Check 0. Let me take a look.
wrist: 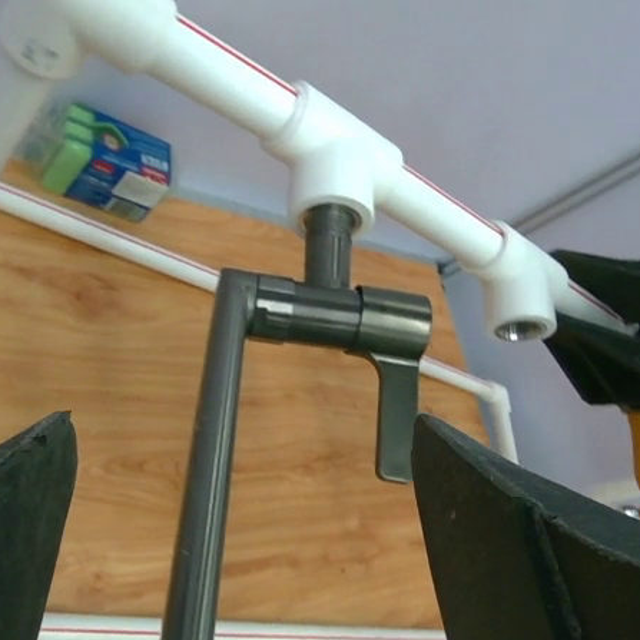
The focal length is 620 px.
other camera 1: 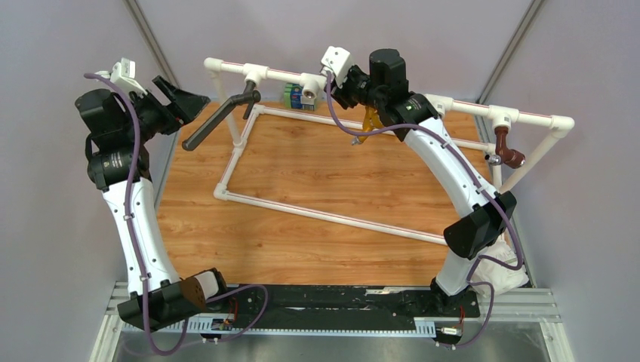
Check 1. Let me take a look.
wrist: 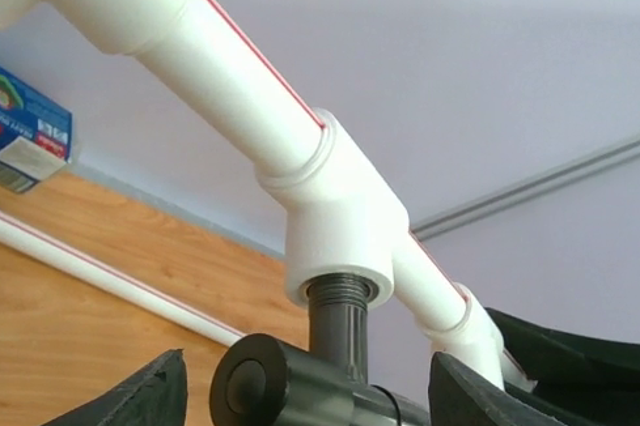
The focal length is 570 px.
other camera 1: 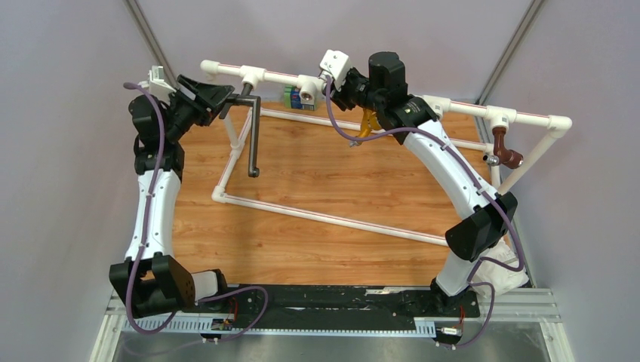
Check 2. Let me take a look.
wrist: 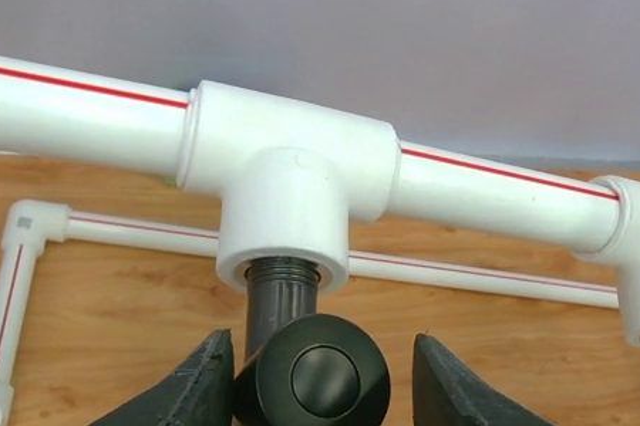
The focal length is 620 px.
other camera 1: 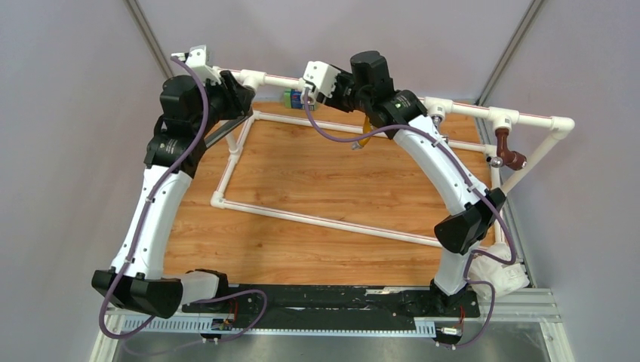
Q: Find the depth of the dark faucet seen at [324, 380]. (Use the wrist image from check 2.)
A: 12.2 centimeters.
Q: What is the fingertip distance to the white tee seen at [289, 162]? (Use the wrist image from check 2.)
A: 5.6 centimeters.
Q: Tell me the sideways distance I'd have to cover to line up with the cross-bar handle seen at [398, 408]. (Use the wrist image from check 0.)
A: 6.0 centimeters to the right.
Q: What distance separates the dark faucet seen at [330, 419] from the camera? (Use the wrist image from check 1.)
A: 15.3 centimeters.
